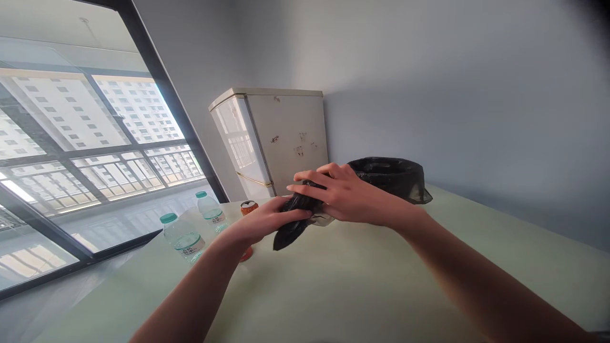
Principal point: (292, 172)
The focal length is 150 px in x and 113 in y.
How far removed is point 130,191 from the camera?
279.4 cm

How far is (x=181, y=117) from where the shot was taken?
4.182 ft

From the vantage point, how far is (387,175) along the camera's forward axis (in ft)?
1.19

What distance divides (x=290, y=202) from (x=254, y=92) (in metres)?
0.68

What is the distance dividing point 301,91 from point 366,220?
2.835ft

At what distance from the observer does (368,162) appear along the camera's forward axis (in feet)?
1.71

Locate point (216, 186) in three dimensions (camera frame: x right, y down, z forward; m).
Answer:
(-0.853, 0.214, 1.658)

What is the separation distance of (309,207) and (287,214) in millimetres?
46

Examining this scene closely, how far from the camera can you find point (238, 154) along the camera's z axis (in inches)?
48.64

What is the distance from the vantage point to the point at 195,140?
1.38 m

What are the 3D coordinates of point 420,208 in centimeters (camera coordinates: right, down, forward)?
(17.8, 6.7, 20.6)

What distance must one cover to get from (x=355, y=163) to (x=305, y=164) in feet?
1.47

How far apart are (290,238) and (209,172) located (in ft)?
5.25

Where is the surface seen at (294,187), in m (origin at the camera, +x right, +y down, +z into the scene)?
(0.002, 0.034, 0.246)

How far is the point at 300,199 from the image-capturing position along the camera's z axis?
0.24 meters

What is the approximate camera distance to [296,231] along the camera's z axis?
0.23m

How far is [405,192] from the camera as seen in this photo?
1.202 ft

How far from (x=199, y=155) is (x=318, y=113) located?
1.25m
